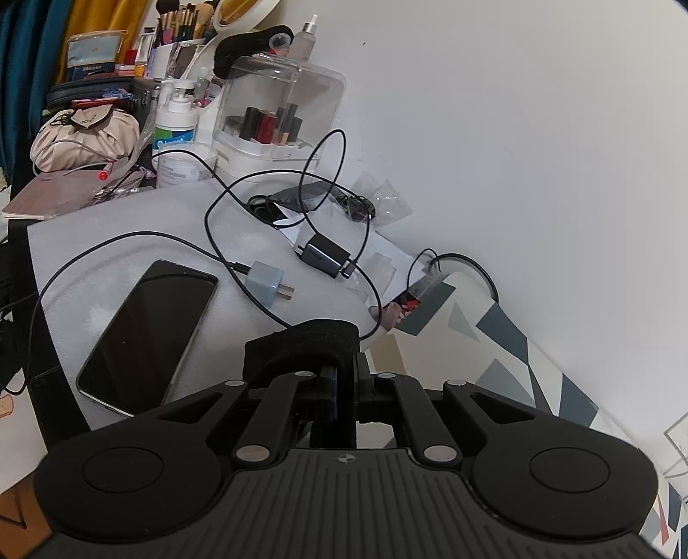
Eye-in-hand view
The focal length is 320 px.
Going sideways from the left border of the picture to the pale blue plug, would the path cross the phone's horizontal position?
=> yes
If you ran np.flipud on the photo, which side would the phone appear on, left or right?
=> left
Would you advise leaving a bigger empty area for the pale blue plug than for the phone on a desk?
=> no
